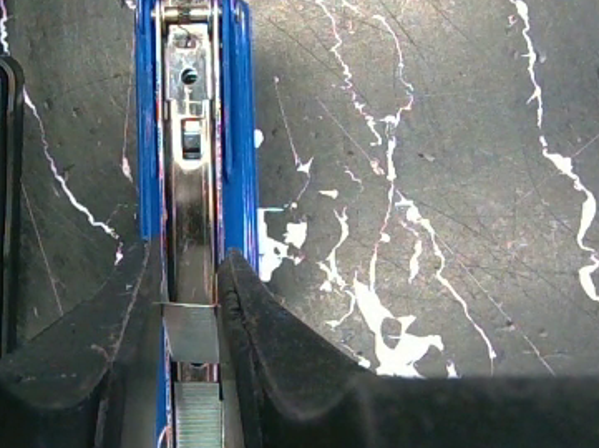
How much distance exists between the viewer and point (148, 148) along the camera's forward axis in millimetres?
161

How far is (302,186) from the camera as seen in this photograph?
19.2cm

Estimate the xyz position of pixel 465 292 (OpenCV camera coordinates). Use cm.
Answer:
(4.8, 2.0, 20.3)

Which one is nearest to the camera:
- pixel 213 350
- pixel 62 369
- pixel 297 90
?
pixel 62 369

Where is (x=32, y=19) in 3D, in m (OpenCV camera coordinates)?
(-0.076, -0.059, 0.175)

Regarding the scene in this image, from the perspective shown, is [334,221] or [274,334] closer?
[274,334]

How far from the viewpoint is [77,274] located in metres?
0.192

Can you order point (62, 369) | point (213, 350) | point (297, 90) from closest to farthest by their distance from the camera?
point (62, 369)
point (213, 350)
point (297, 90)

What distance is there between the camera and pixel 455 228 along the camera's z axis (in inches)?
7.83

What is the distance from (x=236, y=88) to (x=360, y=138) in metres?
0.042

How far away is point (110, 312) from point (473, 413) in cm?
7.3

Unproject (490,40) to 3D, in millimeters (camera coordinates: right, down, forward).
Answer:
(53, -51, 188)

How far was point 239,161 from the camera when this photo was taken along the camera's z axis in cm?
17.2

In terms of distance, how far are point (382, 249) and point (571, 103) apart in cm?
6.7

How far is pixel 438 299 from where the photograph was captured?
0.203m

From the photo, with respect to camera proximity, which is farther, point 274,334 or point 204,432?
point 204,432

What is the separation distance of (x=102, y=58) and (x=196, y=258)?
0.220 feet

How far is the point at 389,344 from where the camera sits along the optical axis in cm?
20.5

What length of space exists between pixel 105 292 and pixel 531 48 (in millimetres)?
141

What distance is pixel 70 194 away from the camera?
0.187 m

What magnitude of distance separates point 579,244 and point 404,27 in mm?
81

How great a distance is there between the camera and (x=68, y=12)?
0.175 m

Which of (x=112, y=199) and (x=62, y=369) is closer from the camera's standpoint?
(x=62, y=369)
